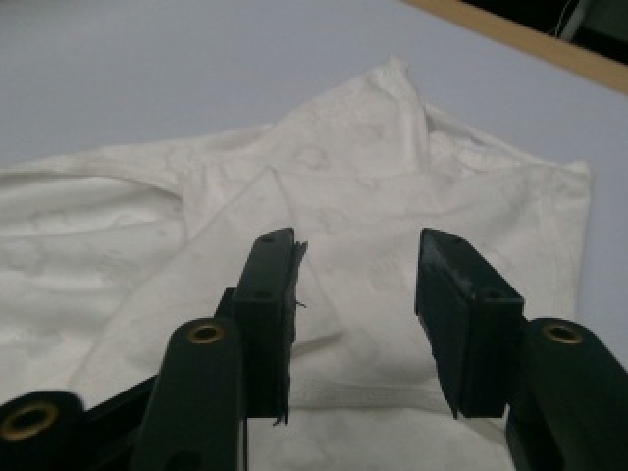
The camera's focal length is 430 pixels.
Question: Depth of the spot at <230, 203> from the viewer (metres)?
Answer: I'd say 0.175 m.

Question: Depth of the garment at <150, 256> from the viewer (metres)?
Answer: I'd say 0.157 m.

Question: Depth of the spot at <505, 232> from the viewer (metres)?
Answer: I'd say 0.196 m.

